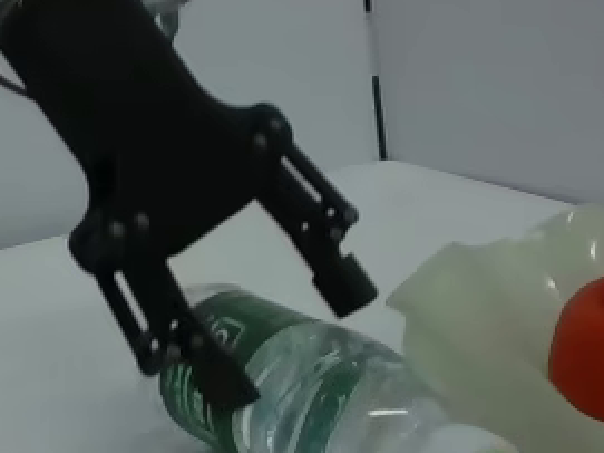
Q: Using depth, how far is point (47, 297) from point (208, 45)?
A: 24.3 cm
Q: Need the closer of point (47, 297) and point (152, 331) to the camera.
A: point (152, 331)
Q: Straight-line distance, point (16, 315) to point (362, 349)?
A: 31.9 cm
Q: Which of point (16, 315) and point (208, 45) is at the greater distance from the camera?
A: point (208, 45)
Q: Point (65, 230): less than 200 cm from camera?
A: yes
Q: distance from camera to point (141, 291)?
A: 41.4 cm
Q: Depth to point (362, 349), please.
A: 45.7 cm
